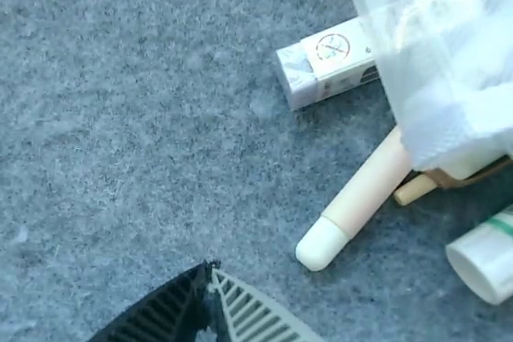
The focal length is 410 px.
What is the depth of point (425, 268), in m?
0.130
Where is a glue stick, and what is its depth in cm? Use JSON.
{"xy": [486, 261], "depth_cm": 11.2}
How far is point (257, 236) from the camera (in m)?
0.140
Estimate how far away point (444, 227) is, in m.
0.131
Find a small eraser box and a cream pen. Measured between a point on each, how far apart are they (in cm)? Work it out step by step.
Small eraser box: at (330, 60), depth: about 12.7 cm
Cream pen: at (358, 201), depth: about 12.9 cm
Offset across the image: about 4.4 cm
Depth offset = 12.9 - 12.7 = 0.2 cm
Total distance = sqrt(offset across the image^2 + depth offset^2) = sqrt(4.4^2 + 0.2^2) = 4.4 cm
